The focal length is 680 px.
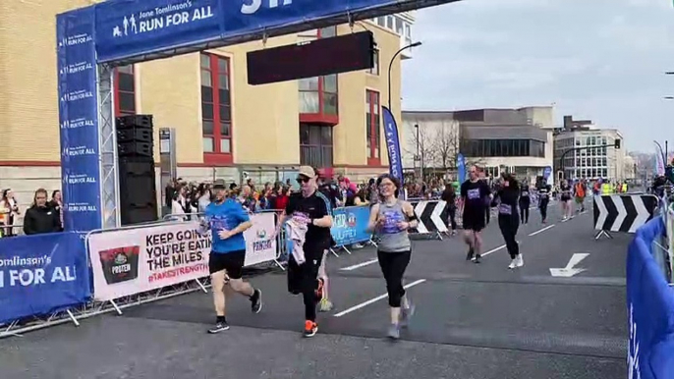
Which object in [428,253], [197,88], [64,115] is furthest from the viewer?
[197,88]

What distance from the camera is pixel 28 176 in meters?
24.3

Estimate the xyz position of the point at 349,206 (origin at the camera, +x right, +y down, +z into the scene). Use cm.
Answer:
(31, 43, 1712)

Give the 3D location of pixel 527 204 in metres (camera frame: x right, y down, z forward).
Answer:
(6.93, 0.56, 24.69)

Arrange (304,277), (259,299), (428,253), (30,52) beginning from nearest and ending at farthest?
(304,277) → (259,299) → (428,253) → (30,52)

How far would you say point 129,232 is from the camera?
31.1 ft

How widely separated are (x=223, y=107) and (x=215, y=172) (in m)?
3.87

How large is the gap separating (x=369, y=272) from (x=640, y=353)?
9.00 meters

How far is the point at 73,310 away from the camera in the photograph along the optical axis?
8.82 m

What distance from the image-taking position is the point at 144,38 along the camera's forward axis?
11484 millimetres

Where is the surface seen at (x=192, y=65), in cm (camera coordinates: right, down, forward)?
(-682, -585, 3189)

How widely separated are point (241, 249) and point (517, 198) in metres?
6.72

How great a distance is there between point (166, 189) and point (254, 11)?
11.8 metres

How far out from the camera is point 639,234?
6887 millimetres

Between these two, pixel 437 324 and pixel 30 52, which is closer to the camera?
pixel 437 324

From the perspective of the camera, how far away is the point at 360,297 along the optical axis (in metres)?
9.73

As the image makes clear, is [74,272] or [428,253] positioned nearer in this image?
[74,272]

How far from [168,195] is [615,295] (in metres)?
14.3

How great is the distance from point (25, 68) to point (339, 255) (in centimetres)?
1541

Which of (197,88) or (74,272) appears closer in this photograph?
(74,272)

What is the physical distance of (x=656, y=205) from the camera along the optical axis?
1697cm

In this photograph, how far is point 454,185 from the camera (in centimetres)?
2700

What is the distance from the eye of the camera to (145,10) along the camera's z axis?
37.7ft
